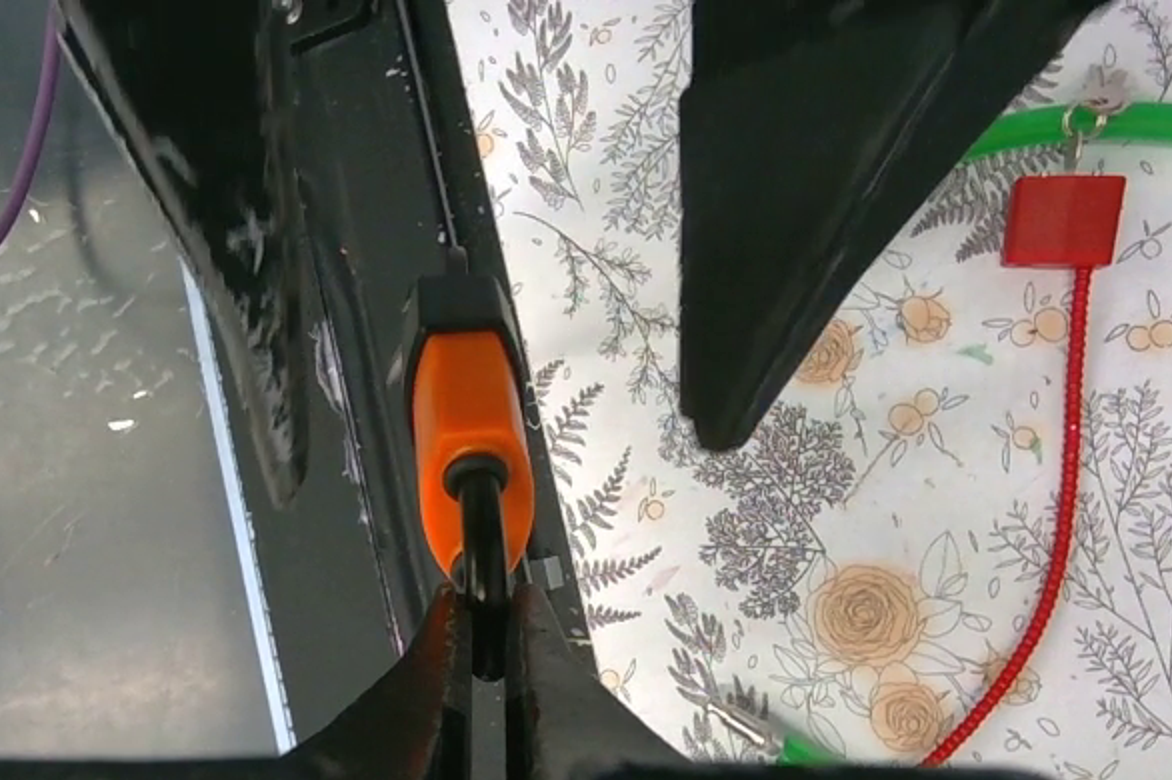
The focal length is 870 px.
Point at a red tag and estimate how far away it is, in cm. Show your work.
Position in the image: (1069, 205)
Edge pixels: (1064, 175), (1064, 267)
Apparent size = 267 - 175 = 92 px
Physical size ≈ 3.2 cm
Depth = focal length * physical size / apparent size = 870 * 3.2 / 92 = 30.3 cm
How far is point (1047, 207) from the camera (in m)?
0.302
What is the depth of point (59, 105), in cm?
42.9
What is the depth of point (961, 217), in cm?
32.7
